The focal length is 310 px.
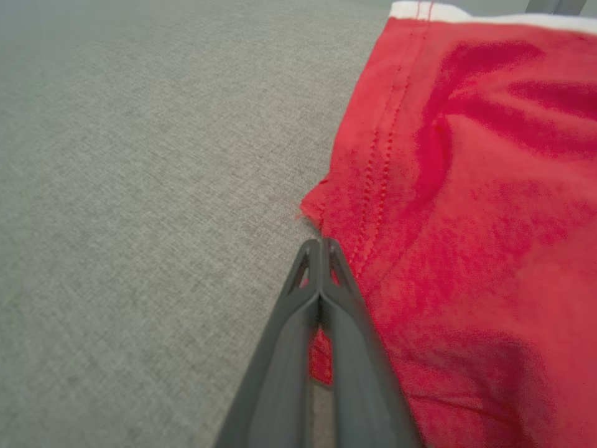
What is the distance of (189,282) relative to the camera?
123 mm

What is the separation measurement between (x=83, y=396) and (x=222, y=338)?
0.165ft

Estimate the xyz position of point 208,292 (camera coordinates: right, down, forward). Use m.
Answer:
(-0.035, 0.027, 0.119)

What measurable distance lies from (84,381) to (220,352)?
49 millimetres

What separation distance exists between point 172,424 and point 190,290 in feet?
0.149

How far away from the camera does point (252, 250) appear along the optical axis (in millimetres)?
127

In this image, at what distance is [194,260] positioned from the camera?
0.422ft

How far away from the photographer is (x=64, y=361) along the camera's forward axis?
10.9cm

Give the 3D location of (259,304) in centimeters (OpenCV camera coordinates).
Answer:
(-1.4, 2.9, 11.1)

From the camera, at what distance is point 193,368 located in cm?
10.1

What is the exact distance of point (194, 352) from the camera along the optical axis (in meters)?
0.104

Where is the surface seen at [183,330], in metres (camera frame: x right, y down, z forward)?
(-0.041, 0.038, 0.111)

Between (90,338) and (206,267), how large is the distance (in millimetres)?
48

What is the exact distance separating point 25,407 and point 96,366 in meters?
0.028

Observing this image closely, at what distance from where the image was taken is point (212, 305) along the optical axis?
4.53 inches

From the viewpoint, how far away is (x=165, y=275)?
12.6 centimetres

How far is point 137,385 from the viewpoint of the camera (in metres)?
0.101

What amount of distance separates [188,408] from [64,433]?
4.3cm
